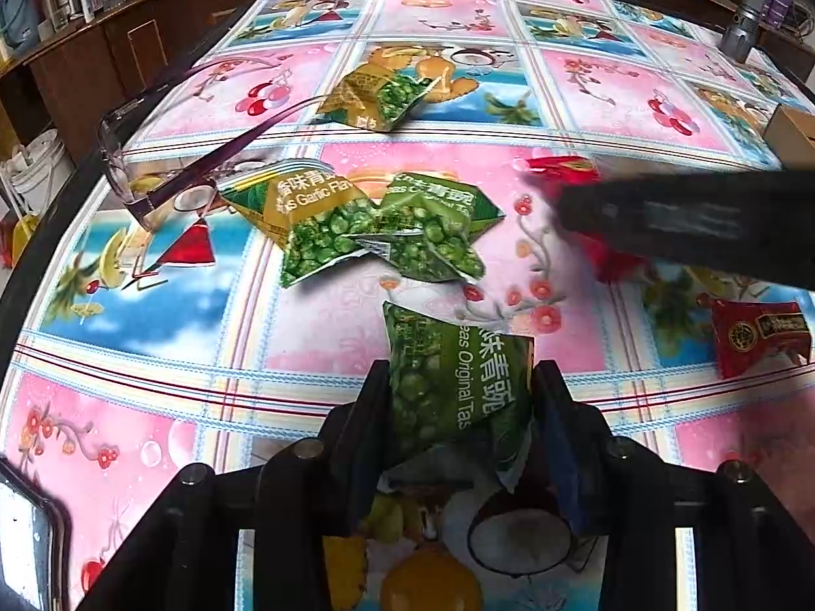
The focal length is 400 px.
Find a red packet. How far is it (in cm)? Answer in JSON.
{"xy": [761, 336], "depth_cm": 13.3}
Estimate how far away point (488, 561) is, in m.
0.095
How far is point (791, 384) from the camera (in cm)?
13.4
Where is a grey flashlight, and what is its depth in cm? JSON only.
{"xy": [744, 23], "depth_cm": 37.6}
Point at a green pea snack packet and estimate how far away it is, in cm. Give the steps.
Location: (460, 388)
Opposite edges: (389, 381), (530, 395)
Size in pixels = √((530 - 389)² + (395 - 381)²) = 142 px
Physical size ≈ 3.7 cm
Depth = focal length × physical size / size in pixels = 400 × 3.7 / 142 = 10.4 cm
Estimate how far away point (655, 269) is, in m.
0.168
